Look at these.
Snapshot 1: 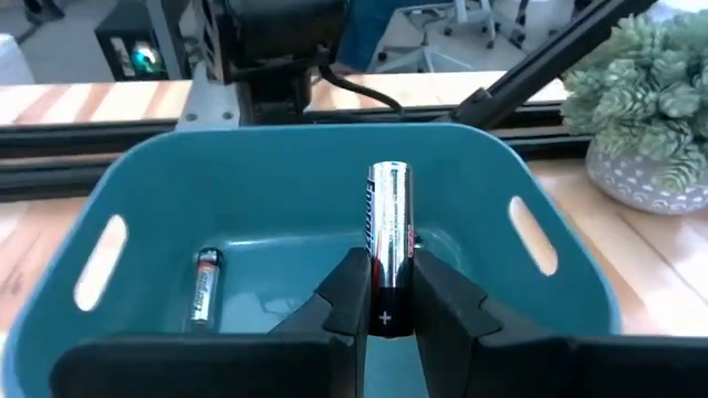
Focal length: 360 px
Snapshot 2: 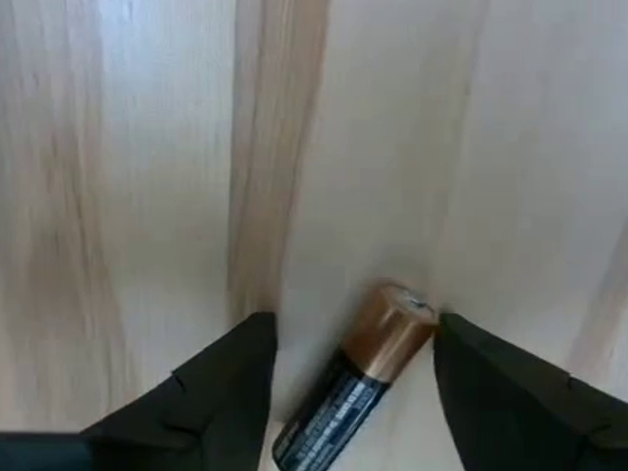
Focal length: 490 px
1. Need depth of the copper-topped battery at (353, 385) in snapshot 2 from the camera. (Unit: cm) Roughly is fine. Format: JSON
{"estimate_cm": 10}
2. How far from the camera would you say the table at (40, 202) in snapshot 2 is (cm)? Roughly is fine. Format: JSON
{"estimate_cm": 9}
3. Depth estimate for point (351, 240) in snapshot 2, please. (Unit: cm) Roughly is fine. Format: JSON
{"estimate_cm": 10}
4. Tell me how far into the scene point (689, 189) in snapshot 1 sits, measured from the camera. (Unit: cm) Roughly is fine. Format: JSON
{"estimate_cm": 24}
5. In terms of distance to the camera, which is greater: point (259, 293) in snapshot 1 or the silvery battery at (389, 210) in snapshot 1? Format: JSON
{"estimate": "point (259, 293) in snapshot 1"}
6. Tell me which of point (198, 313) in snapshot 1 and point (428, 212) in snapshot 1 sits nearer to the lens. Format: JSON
{"estimate": "point (198, 313) in snapshot 1"}
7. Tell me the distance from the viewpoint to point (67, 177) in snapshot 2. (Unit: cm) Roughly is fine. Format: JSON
{"estimate_cm": 9}
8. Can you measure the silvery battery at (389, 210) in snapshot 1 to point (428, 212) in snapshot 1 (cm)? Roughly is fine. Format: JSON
{"estimate_cm": 14}
